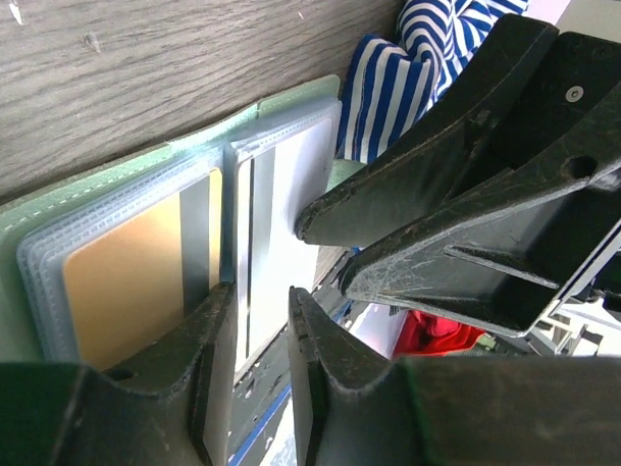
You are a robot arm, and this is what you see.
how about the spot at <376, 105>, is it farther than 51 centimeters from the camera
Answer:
No.
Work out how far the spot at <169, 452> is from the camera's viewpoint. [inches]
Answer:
The spot at <169, 452> sits about 2.2 inches away.
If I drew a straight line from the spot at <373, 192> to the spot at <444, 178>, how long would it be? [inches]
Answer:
Estimated: 1.4 inches.
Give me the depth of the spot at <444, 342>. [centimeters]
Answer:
That's 77.2 centimeters.
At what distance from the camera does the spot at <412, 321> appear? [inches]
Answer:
Approximately 30.9 inches.
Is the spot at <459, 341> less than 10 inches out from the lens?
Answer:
No.
